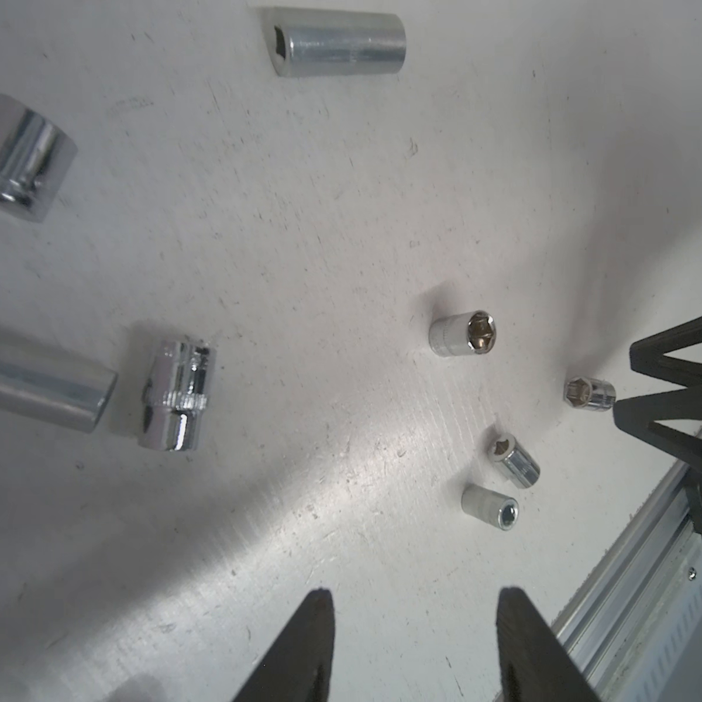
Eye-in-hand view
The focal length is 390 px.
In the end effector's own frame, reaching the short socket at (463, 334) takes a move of 3.0 centimeters right, 3.0 centimeters up and 7.9 centimeters forward.
